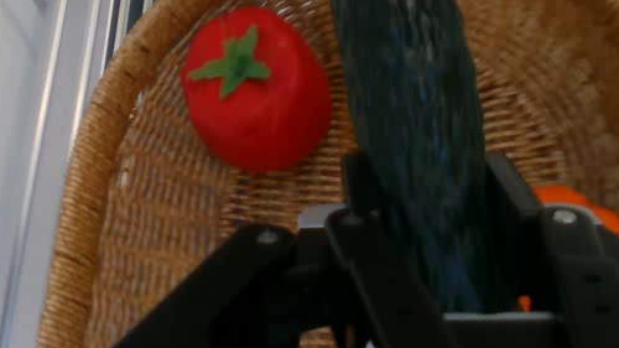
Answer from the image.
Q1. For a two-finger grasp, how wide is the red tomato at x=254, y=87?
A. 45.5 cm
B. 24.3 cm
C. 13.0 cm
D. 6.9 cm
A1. D.

